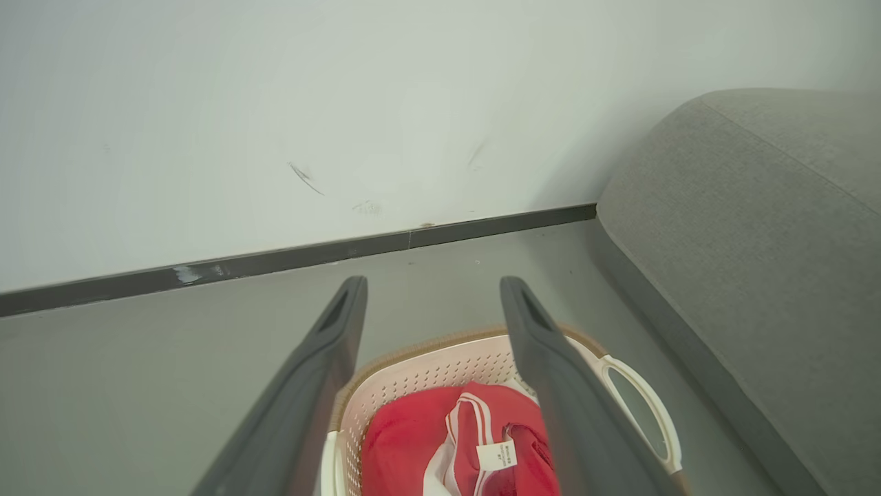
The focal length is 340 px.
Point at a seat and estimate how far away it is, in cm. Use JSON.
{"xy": [757, 242], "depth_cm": 34.7}
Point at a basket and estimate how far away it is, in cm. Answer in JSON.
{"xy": [427, 368], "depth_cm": 34.7}
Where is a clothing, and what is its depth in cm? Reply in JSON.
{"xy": [406, 448], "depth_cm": 30.4}
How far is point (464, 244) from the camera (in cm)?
62.0
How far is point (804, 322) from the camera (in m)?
0.310
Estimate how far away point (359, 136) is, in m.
0.435
